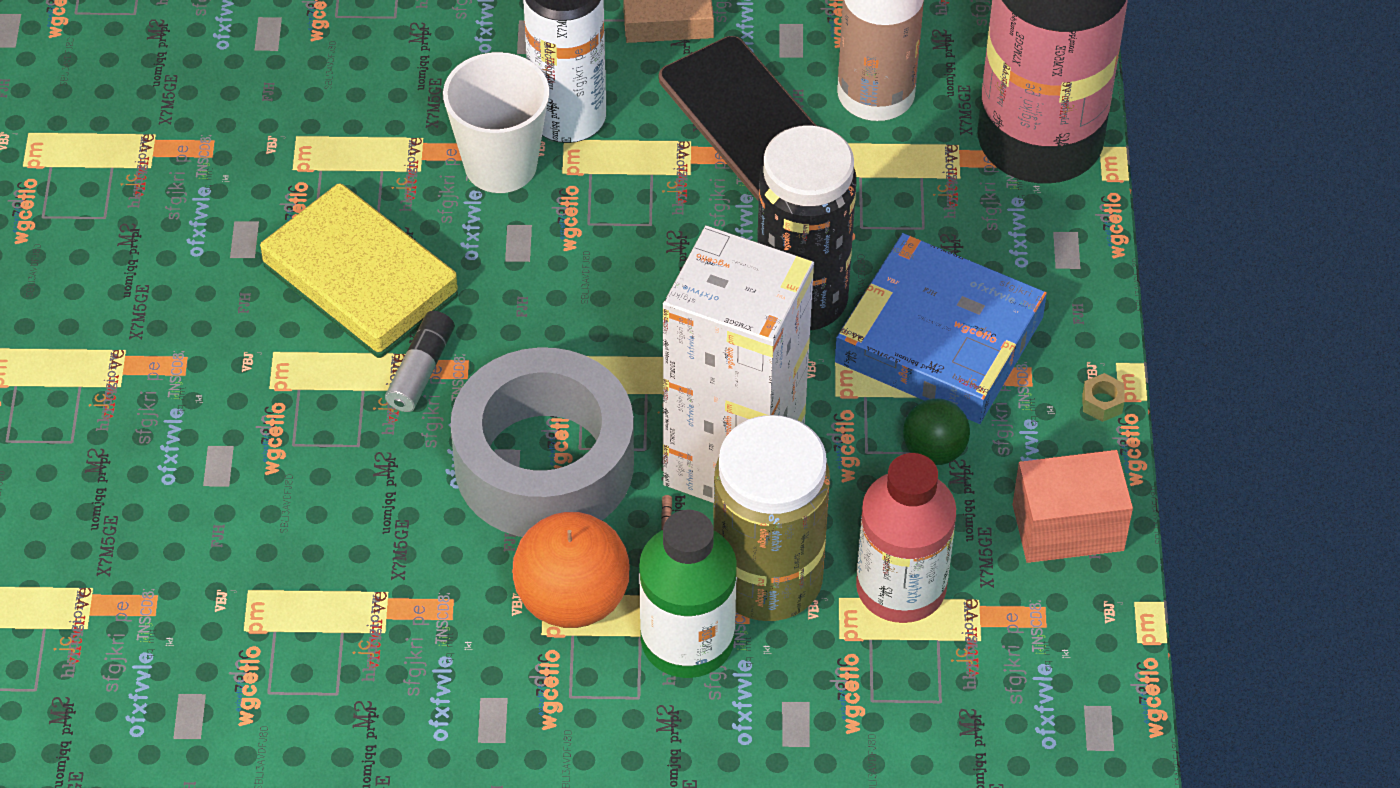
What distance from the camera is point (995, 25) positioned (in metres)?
2.197

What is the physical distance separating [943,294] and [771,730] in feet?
1.098

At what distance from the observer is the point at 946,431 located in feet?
6.933

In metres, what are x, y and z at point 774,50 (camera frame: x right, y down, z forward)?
(0.053, -0.243, 2.350)

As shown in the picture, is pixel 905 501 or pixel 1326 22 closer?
pixel 905 501

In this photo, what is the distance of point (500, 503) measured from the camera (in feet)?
6.848

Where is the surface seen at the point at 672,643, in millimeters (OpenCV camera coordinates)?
(-17, 151, 2021)

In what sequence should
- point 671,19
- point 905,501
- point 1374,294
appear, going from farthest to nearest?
point 1374,294 > point 671,19 > point 905,501

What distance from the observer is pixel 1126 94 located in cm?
334.8

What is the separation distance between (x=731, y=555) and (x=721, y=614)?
3.7 cm

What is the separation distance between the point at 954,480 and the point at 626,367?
0.230 m

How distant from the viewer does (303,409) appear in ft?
7.110

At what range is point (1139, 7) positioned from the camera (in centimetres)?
341.6

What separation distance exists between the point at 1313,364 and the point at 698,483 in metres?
1.194

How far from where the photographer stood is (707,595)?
1.983 metres

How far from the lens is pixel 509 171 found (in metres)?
2.251

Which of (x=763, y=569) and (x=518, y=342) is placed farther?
(x=518, y=342)
